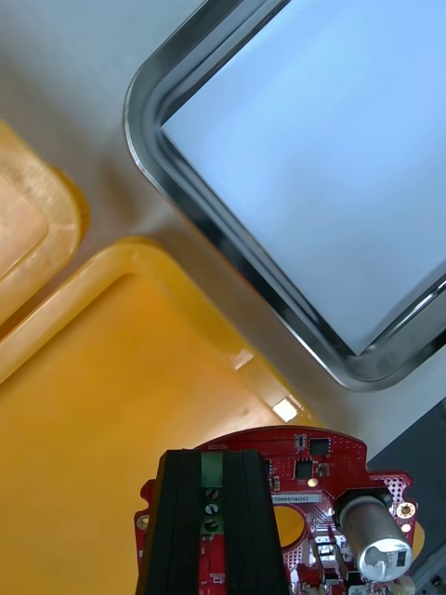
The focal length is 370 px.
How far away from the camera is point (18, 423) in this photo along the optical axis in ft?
0.822

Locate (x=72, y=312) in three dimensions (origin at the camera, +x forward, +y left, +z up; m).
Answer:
(0.171, 0.066, -0.011)

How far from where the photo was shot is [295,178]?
0.763 feet

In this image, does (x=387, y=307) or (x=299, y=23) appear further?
(x=387, y=307)

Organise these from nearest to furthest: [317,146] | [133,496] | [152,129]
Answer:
[152,129] < [317,146] < [133,496]

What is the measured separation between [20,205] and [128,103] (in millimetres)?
89

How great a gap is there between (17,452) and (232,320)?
0.179 meters

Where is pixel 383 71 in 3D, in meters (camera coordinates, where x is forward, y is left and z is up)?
(0.223, -0.105, 0.134)

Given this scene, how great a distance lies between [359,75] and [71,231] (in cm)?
19.5

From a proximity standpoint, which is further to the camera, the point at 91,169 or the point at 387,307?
the point at 387,307

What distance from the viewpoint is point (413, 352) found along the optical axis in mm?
255

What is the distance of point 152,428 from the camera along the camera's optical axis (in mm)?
268

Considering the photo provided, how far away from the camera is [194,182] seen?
21.9cm

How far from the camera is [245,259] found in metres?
0.215

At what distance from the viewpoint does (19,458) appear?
258mm

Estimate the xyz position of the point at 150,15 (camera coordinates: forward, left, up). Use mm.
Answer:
(198, 35, 150)

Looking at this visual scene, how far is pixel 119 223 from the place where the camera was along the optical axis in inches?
8.91

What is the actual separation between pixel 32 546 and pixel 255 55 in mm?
380

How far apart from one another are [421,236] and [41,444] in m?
0.309

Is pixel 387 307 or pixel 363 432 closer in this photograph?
pixel 387 307

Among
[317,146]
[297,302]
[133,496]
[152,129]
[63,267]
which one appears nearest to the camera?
[63,267]

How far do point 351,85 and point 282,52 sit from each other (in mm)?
48

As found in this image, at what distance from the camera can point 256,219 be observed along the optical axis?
0.236 m
